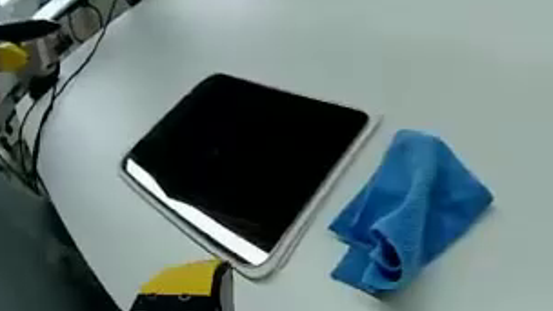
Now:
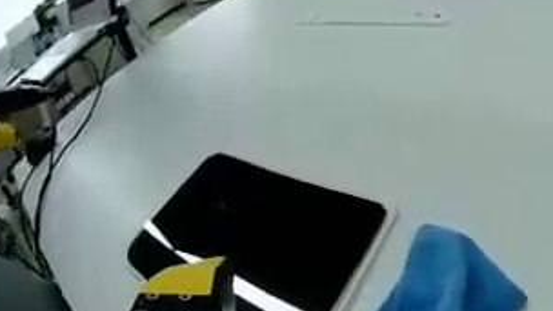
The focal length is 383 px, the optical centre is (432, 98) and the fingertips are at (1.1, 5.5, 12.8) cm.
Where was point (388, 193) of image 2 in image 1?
[373, 105]
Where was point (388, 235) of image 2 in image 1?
[368, 140]
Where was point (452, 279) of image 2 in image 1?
[421, 174]
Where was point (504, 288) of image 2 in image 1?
[472, 187]
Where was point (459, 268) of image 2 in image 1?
[429, 166]
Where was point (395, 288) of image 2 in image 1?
[367, 184]
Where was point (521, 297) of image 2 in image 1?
[487, 197]
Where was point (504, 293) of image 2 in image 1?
[471, 191]
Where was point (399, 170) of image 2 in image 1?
[390, 91]
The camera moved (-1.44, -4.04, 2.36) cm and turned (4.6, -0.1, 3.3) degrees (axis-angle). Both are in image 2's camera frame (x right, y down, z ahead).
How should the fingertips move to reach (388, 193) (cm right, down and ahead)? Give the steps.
Same point in image 1: (373, 105)
Lens distortion: small
Without the rotation = (373, 105) rotated by (-4.6, 0.1, -3.3) degrees = (375, 139)
Shift in y = 139 - 193 = -54 px
Pixels from centre = 139 - 98 = 41 px
Depth = (focal length * move down - pixels from centre * move ahead) / shift = (383 * (-4.04) - 41 * 2.36) / (-54) = (-1547.32 - 96.76) / (-54) = -1644.08 / (-54) = 30.4 cm
Right of the camera ~ -3.6 cm
Down from the camera ~ 7.7 cm
Offset = (right, down, depth) - fingertips = (-3.6, 7.7, 30.4) - (1.1, 5.5, 12.8) = (-4.7, 2.2, 17.6) cm
Between the fingers? no
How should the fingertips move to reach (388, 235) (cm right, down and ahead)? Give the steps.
Same point in image 1: (368, 140)
Lens distortion: too large to triangulate
Estimated depth ~ 26.3 cm
Right of the camera ~ -3.2 cm
Down from the camera ~ 9.9 cm
Offset = (right, down, depth) - fingertips = (-3.2, 9.9, 26.3) - (1.1, 5.5, 12.8) = (-4.3, 4.4, 13.5) cm
Between the fingers? no
